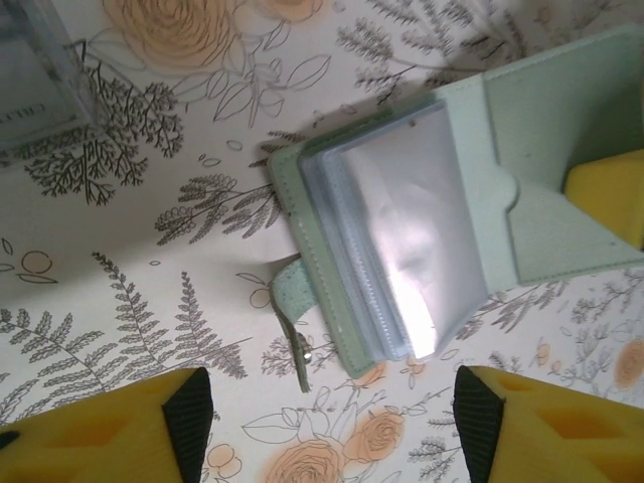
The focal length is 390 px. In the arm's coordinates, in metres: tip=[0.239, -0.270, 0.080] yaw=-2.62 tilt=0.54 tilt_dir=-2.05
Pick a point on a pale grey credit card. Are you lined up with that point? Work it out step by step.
Pale grey credit card: at (35, 81)
Going straight down, the gripper lands at: (255, 307)
Offset right in the image: about -0.060 m
Offset up in the image: about 0.077 m
Image right, in the arm's axes = (cos(yaw), sin(yaw)) = (cos(-2.62), sin(-2.62)) = (-0.867, -0.498)
Image up, in the arm's axes = (-sin(yaw), cos(yaw)) = (0.498, -0.867)
Move = offset right * image right + offset up * image up = -0.060 * (-0.867, -0.498) + 0.077 * (0.498, -0.867) = (0.090, -0.037) m
Goal = tip + move = (0.239, -0.270) + (0.090, -0.037) = (0.329, -0.307) m
Distance to move = sqrt(0.090^2 + (-0.037)^2) = 0.097 m
Lined up (within 0.02 m)? 0.097 >= 0.02, so no
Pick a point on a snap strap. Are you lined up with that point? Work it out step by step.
Snap strap: at (292, 322)
Going straight down, the gripper lands at: (255, 307)
Offset right in the image: about 0.014 m
Offset up in the image: about -0.008 m
Image right, in the arm's axes = (cos(yaw), sin(yaw)) = (cos(-2.62), sin(-2.62)) = (-0.867, -0.498)
Image up, in the arm's axes = (-sin(yaw), cos(yaw)) = (0.498, -0.867)
Move = offset right * image right + offset up * image up = 0.014 * (-0.867, -0.498) + (-0.008) * (0.498, -0.867) = (-0.016, 0.000) m
Goal = tip + move = (0.239, -0.270) + (-0.016, 0.000) = (0.223, -0.270) m
Distance to move = sqrt((-0.016)^2 + 0.000^2) = 0.016 m
Lined up (within 0.02 m)? 0.016 < 0.02, so yes
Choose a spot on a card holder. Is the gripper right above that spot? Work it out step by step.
Card holder: at (403, 221)
Going straight down, the gripper lands at: (255, 307)
Offset right in the image: about 0.054 m
Offset up in the image: about 0.031 m
Image right, in the arm's axes = (cos(yaw), sin(yaw)) = (cos(-2.62), sin(-2.62)) = (-0.867, -0.498)
Image up, in the arm's axes = (-sin(yaw), cos(yaw)) = (0.498, -0.867)
Move = offset right * image right + offset up * image up = 0.054 * (-0.867, -0.498) + 0.031 * (0.498, -0.867) = (-0.031, -0.054) m
Goal = tip + move = (0.239, -0.270) + (-0.031, -0.054) = (0.208, -0.324) m
Distance to move = sqrt((-0.031)^2 + (-0.054)^2) = 0.062 m
Lined up (within 0.02 m)? 0.062 >= 0.02, so no
